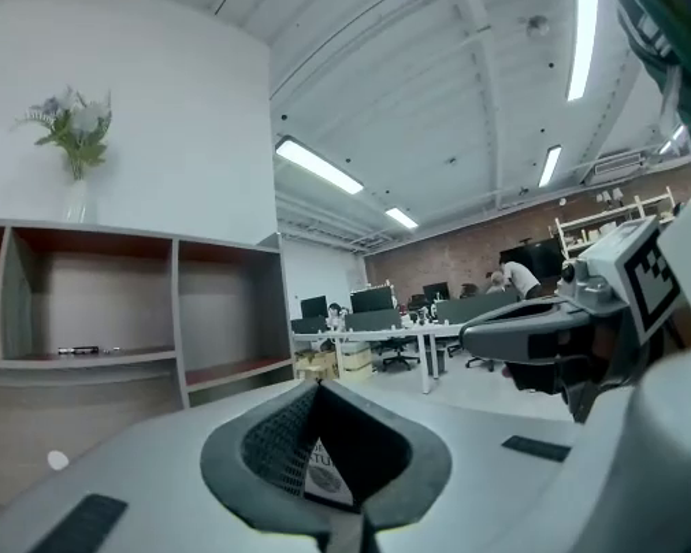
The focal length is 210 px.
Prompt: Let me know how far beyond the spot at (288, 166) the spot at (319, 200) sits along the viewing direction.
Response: Estimated 0.86 meters.

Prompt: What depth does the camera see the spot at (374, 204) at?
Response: Roughly 3.35 meters.

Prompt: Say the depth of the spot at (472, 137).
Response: 2.05 meters, roughly.

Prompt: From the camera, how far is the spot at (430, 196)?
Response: 3.40 meters.

